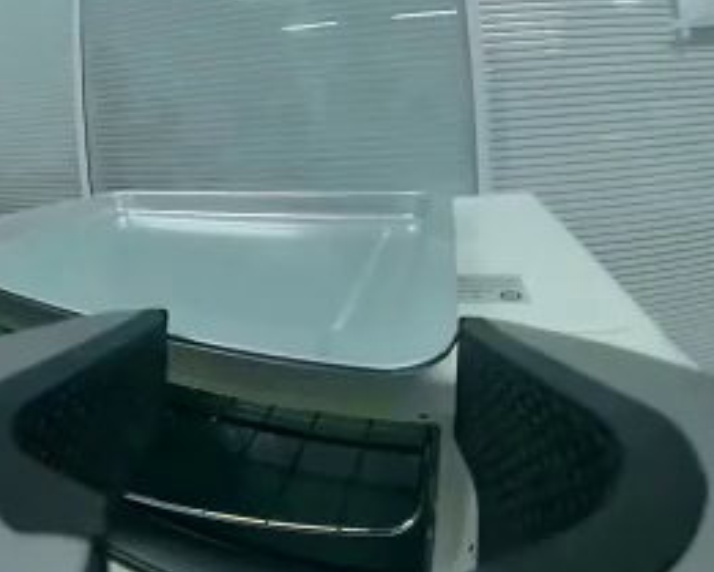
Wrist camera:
**Question:** Estimate depth: point column 124, row 64. Roughly is fine.
**Answer:** That's 879 mm.

**Question:** Is point column 42, row 160 set back farther from the camera than point column 326, row 23?
**Answer:** Yes.

**Question:** So how far away from us is point column 329, row 130 in this picture? Roughly is fine.
**Answer:** Close to 888 mm.

**Question:** Give me the direct distance from point column 458, row 34 to point column 326, row 23. Roughly is fine.
**Answer:** approx 301 mm

